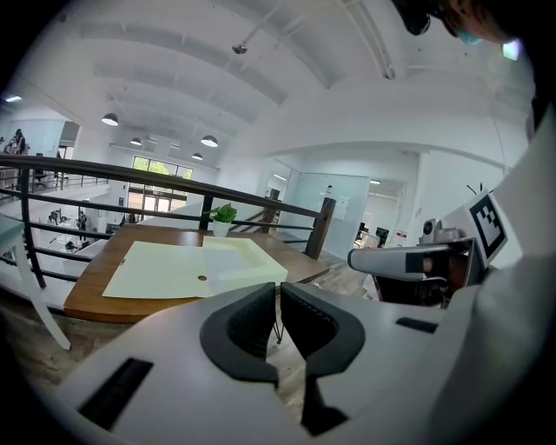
Seen from the camera, which is farther off, the folder @ x=165, y=268 or the spot at pixel x=208, y=109?
Answer:
the spot at pixel x=208, y=109
please estimate depth for the spot at pixel x=381, y=166
No need to be exact.
Answer:
8 ft
Using depth, how far is the spot at pixel x=284, y=105 from the folder @ x=165, y=268? No need to be exact.
Answer:
13 ft
Compute the depth of the spot at pixel x=267, y=125 in camera coordinates. No need to be exact.
Answer:
11 ft
Depth ordering question: the spot at pixel x=306, y=237 in front of the spot at pixel x=277, y=134 relative to the camera? Return a boolean.
Answer:
false
quick q: the spot at pixel x=284, y=105 under 4 ft from the cam? Return a boolean.
Answer:
false
depth from camera for the spot at pixel x=388, y=204
No need to be exact.
Answer:
13 ft
Give the 3D distance separating the spot at pixel x=306, y=237 and the spot at pixel x=208, y=109. No need to be exact.
Answer:
17 ft
